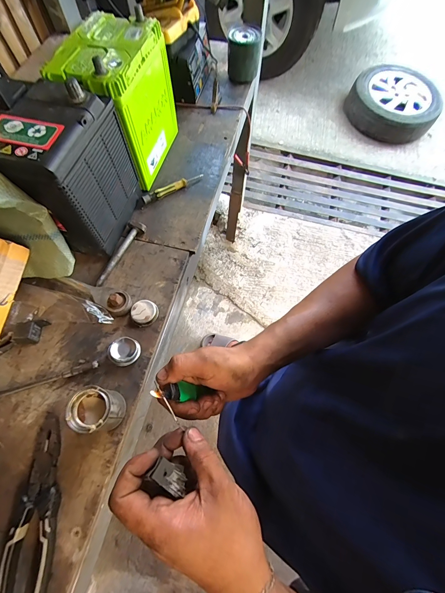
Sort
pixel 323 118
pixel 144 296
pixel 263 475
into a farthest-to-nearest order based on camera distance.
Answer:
1. pixel 323 118
2. pixel 144 296
3. pixel 263 475

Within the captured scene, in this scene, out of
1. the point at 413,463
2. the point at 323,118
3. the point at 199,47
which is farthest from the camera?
the point at 323,118

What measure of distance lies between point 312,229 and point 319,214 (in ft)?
0.44

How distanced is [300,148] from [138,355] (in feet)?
5.96

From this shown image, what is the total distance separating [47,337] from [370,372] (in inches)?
18.17

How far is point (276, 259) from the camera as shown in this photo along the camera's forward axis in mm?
1526

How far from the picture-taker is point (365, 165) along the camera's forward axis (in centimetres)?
186.8

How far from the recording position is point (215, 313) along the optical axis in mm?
1530

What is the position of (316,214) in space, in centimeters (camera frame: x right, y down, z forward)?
(55.3, -48.1, 162.9)

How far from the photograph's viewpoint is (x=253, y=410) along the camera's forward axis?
492 mm

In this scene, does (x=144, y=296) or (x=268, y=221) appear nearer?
(x=144, y=296)

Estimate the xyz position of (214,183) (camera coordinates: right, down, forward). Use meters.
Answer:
(-0.016, -0.244, 0.599)

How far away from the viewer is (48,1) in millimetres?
771

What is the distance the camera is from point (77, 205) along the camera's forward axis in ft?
1.27

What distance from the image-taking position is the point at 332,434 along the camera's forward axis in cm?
27.4

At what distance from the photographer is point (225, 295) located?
1565 millimetres

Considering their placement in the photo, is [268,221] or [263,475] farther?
[268,221]

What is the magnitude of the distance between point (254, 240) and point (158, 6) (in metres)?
1.06

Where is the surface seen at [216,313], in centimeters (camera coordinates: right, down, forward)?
(-3.1, 9.5, 153.2)

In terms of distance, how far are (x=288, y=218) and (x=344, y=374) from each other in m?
1.43

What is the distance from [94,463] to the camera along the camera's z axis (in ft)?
1.23

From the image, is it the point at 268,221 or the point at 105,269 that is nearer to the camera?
the point at 105,269

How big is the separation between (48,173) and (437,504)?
463 millimetres
